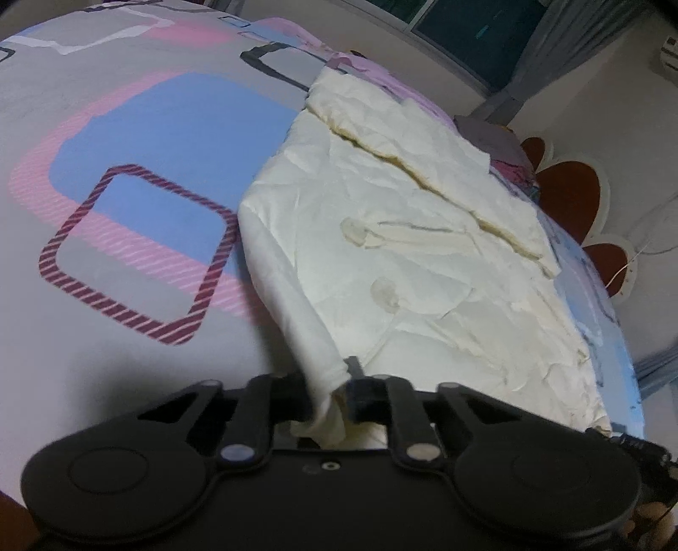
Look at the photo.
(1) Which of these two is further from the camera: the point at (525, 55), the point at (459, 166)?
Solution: point at (525, 55)
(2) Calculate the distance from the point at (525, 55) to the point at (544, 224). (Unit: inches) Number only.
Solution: 62.4
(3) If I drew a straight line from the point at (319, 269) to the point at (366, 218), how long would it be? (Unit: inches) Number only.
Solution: 2.9
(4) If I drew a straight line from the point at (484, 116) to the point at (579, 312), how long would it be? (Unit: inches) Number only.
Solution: 69.5
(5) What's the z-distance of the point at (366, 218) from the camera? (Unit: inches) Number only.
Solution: 9.1
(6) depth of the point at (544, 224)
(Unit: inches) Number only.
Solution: 29.8
